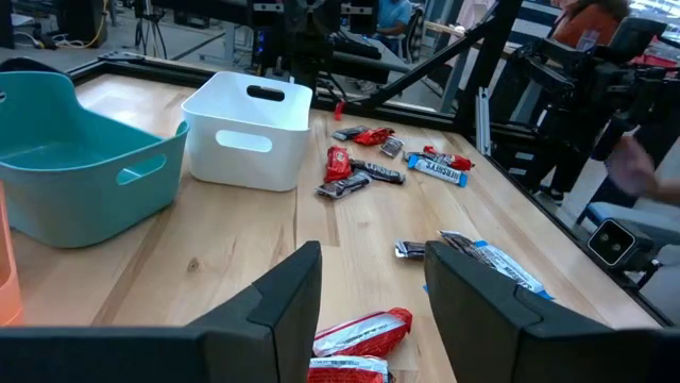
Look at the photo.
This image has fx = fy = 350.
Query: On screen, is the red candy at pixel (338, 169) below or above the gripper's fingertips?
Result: above
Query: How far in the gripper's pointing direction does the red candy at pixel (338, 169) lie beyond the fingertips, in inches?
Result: 13 inches
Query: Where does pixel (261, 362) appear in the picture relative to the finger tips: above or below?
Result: below
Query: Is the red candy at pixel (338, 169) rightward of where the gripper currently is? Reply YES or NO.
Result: NO
